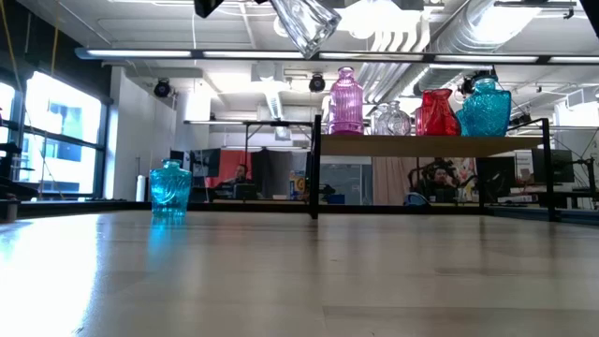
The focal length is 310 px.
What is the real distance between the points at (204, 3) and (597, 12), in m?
0.512
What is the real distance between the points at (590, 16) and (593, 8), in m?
0.009
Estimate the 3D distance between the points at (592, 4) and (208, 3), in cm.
51.5
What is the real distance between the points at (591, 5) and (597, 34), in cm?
3.7
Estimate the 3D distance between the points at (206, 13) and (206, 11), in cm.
0.3
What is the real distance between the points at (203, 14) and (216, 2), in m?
0.034
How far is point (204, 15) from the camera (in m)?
0.453
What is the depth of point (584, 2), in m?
0.389
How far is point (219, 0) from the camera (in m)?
0.473
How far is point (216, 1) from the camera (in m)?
0.469
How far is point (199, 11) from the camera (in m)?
0.452
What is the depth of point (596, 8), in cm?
38.0
